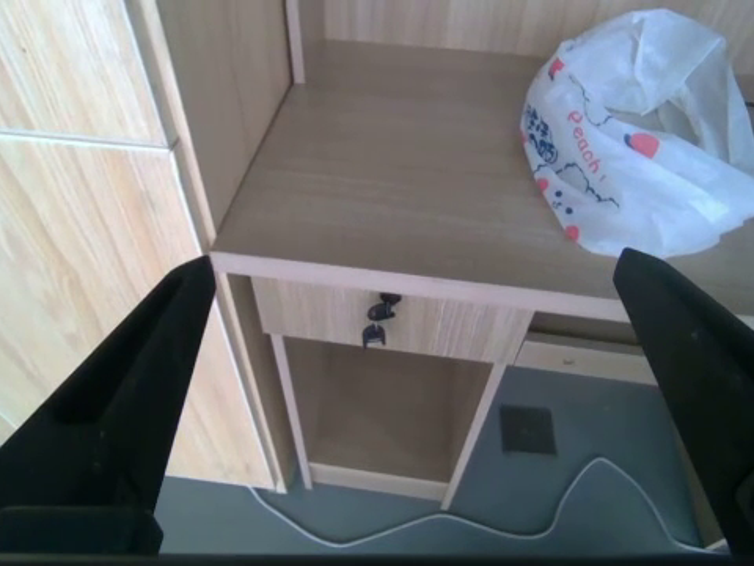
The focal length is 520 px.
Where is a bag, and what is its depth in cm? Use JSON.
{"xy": [638, 135], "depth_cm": 46.5}
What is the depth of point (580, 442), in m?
1.12
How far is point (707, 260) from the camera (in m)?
0.51
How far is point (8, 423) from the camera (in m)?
0.94
